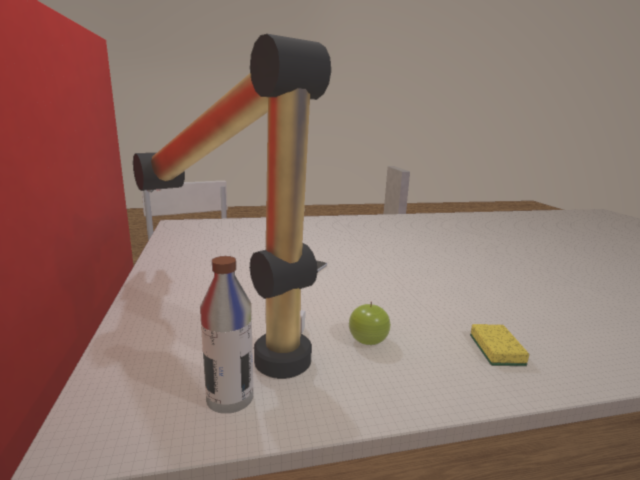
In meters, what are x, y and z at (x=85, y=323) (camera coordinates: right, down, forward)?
(-0.565, 0.201, 0.953)

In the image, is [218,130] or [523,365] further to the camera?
[523,365]

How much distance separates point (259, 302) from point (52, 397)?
434 mm

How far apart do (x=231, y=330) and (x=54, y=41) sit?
784 mm

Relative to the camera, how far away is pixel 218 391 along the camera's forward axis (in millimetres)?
515

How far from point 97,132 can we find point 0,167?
20.58 inches

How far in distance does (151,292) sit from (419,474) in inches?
45.68

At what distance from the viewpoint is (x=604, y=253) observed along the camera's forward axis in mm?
1213

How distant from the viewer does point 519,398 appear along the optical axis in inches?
22.54

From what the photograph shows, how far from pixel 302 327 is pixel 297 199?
11.08 inches

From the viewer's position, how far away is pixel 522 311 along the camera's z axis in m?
0.831

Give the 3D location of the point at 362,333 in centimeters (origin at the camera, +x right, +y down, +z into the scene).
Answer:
(7.1, 15.6, 66.2)

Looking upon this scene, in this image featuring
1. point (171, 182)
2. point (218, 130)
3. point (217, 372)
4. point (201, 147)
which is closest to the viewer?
point (217, 372)

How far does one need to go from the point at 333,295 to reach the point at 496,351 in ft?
1.153

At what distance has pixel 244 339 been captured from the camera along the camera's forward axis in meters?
0.506

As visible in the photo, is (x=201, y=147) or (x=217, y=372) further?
(x=201, y=147)

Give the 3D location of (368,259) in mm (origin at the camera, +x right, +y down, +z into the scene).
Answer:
(134, 54, 1097)

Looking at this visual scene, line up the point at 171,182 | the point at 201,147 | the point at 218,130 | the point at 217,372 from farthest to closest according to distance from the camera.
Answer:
the point at 171,182, the point at 201,147, the point at 218,130, the point at 217,372

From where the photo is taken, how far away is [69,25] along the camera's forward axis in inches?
36.48

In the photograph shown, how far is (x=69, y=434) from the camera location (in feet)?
1.587

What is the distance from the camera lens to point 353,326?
673 mm

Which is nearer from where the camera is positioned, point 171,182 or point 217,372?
point 217,372

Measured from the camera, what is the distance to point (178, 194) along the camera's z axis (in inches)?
79.84
